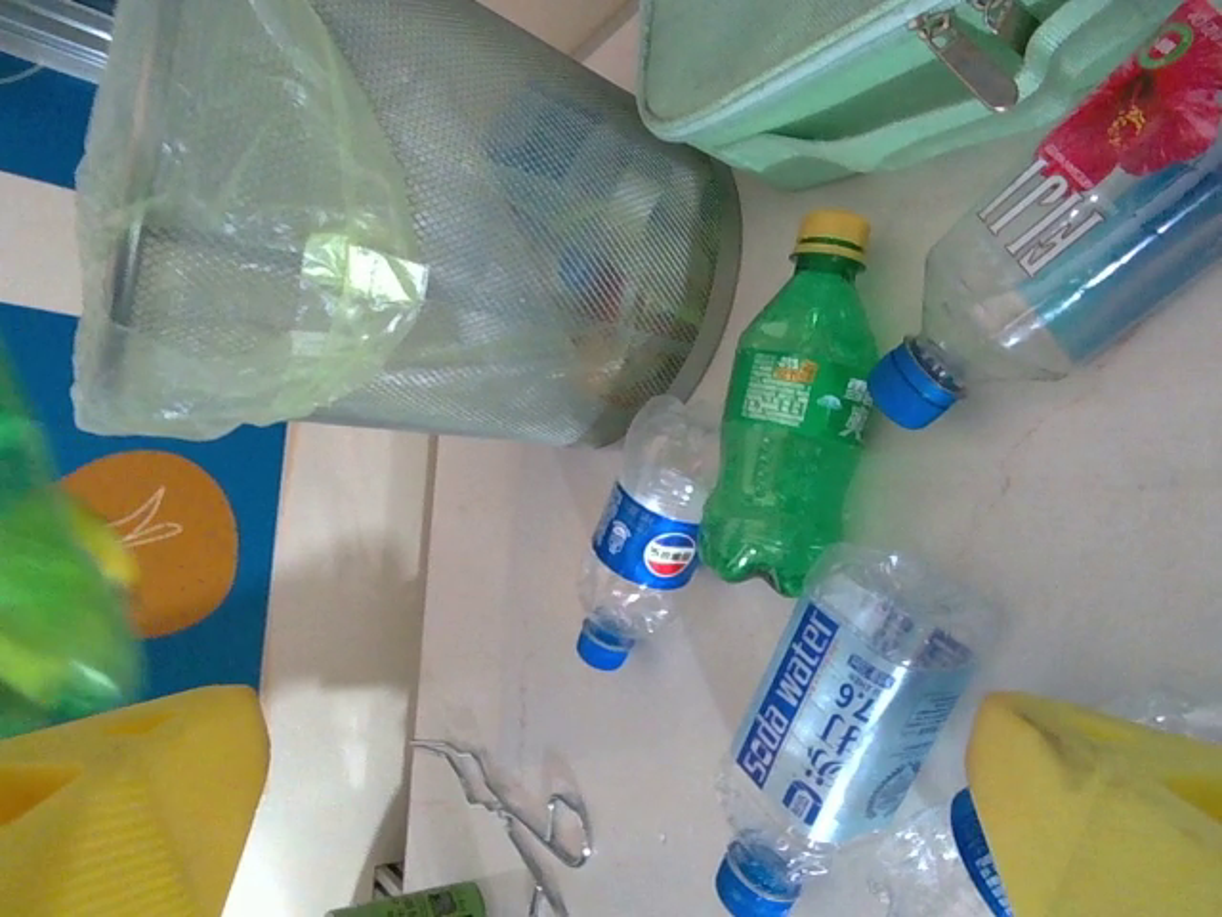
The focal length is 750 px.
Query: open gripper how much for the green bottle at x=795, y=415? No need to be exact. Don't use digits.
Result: fifty-eight millimetres
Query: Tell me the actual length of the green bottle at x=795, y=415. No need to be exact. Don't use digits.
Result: one hundred fifty-five millimetres
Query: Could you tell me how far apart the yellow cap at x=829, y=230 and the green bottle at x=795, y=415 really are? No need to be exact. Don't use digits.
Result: eighty millimetres
